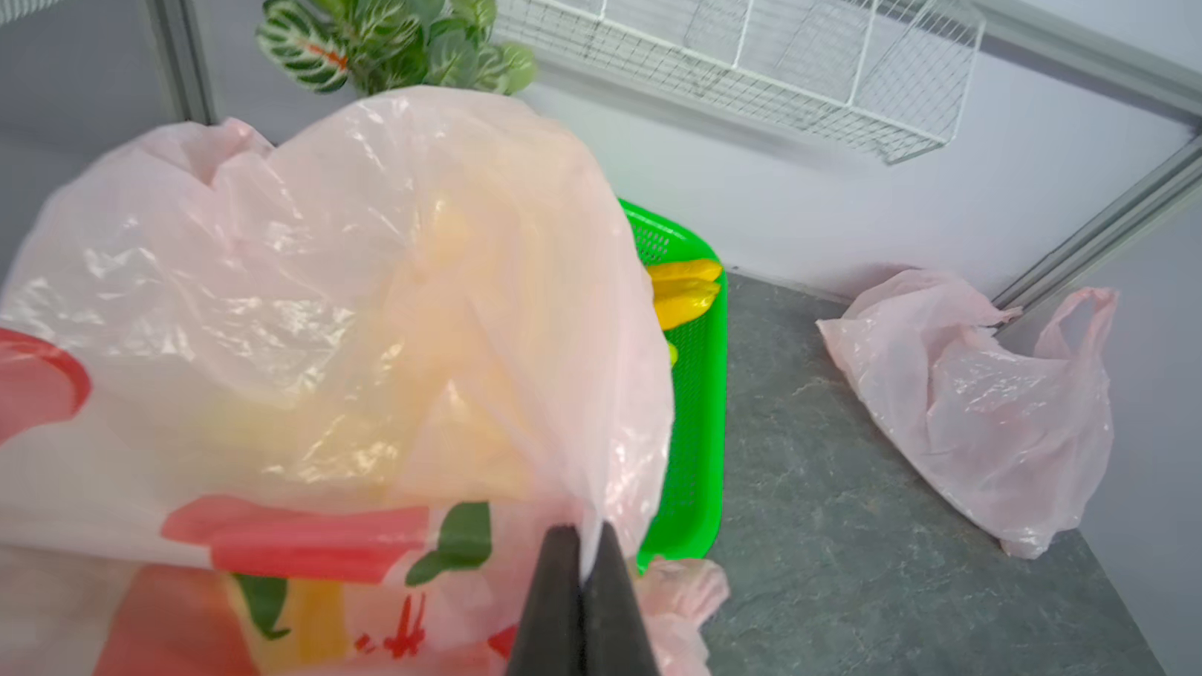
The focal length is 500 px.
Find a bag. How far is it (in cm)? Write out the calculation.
Position in the image: (1001, 424)
Endpoints: (863, 402), (1112, 428)
Span in pixels = sqrt((1112 - 863)^2 + (428 - 402)^2) = 250 px
Actual span ≈ 30.5 cm
Distance = focal length * actual span / span in pixels = 500 * 30.5 / 250 = 61.0 cm
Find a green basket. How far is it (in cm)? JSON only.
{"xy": [689, 511], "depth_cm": 38.7}
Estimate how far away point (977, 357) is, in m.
0.640
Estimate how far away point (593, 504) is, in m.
0.092
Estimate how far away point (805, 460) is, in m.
0.557
